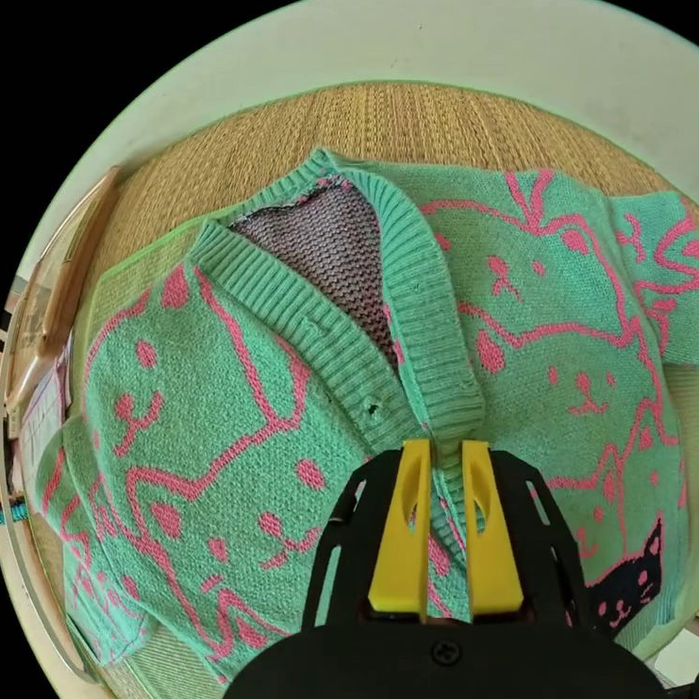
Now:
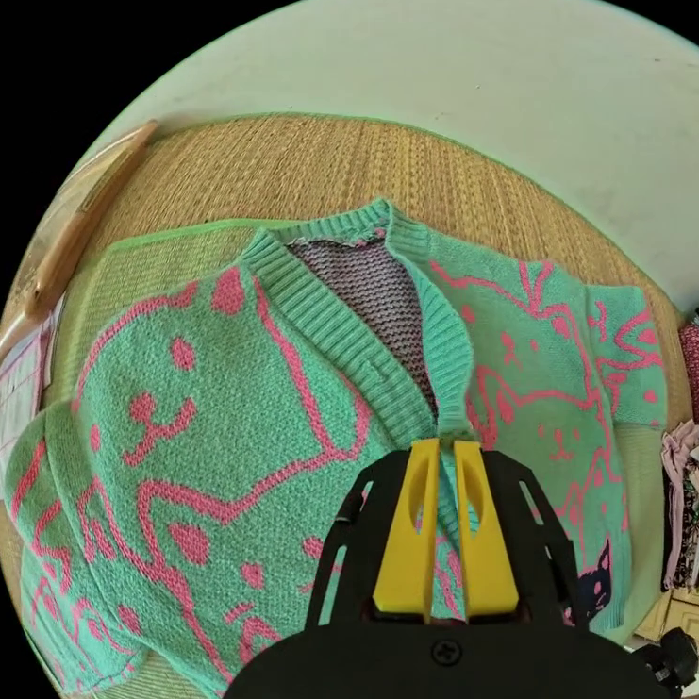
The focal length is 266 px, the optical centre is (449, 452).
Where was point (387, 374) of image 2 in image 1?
[328, 326]
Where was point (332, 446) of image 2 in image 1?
[274, 416]
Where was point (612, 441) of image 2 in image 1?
[663, 388]
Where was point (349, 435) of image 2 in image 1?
[288, 402]
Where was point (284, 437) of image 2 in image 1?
[233, 412]
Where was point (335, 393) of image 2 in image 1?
[271, 359]
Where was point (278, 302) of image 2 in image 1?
[221, 282]
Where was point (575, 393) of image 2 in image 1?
[605, 326]
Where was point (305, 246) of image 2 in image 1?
[245, 221]
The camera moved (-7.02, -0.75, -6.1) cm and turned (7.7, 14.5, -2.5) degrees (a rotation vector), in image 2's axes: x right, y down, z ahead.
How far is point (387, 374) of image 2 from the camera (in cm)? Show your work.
Match in image 1: (328, 326)
Lens distortion: too large to triangulate
Depth by eye ~ 21.0 cm
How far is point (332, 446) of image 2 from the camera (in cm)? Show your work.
Match in image 1: (274, 416)
Lens distortion: too large to triangulate
Depth by eye ~ 19.1 cm
